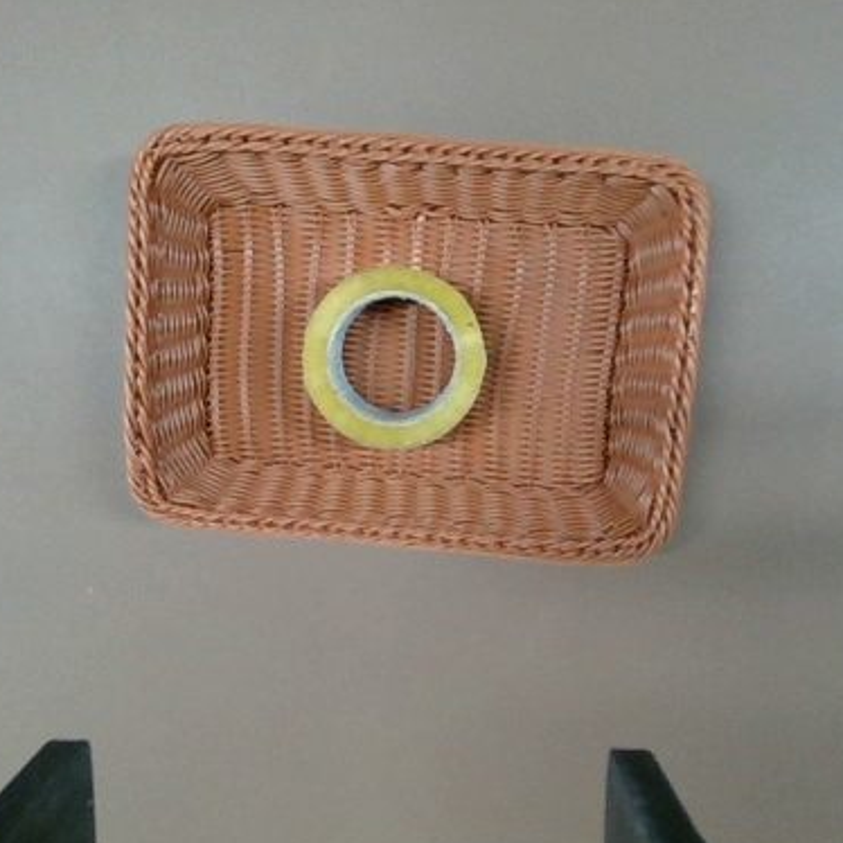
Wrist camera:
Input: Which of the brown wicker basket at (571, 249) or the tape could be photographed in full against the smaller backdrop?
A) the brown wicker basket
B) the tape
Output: B
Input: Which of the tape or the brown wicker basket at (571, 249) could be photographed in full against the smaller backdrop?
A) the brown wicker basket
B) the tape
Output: B
